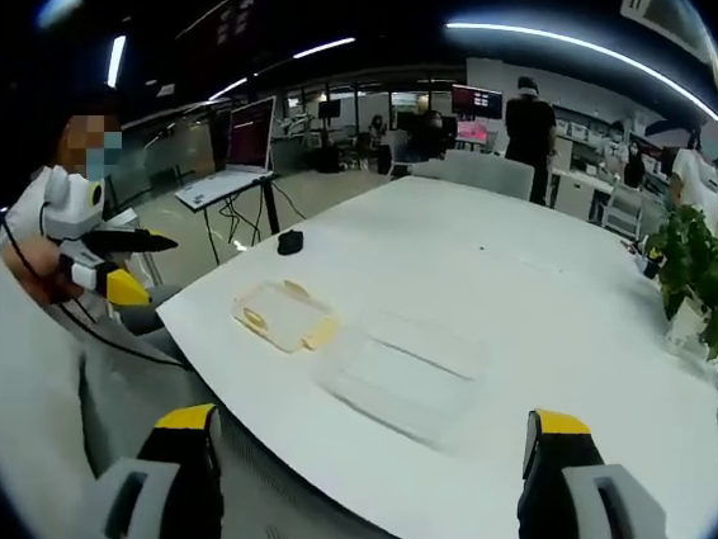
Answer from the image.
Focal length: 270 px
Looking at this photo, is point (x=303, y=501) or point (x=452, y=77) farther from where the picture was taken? Point (x=452, y=77)
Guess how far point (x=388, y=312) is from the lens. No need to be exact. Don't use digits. Seventeen inches
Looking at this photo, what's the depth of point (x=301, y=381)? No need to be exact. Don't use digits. Thirteen inches
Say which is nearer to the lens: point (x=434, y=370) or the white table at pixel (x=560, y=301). Point (x=434, y=370)
